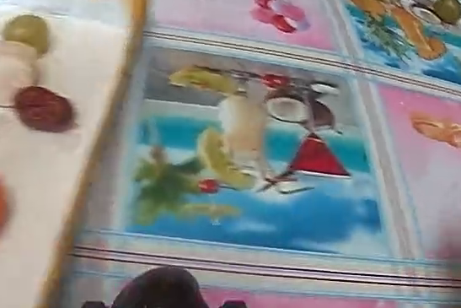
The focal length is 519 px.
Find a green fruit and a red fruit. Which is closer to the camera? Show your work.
Green fruit: at (27, 30), depth ≈ 26.0 cm
Red fruit: at (44, 107), depth ≈ 23.3 cm
Compare the depths: 23.3 < 26.0
Answer: red fruit
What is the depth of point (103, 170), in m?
0.24
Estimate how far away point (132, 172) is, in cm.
23.7
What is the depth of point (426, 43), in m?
0.35
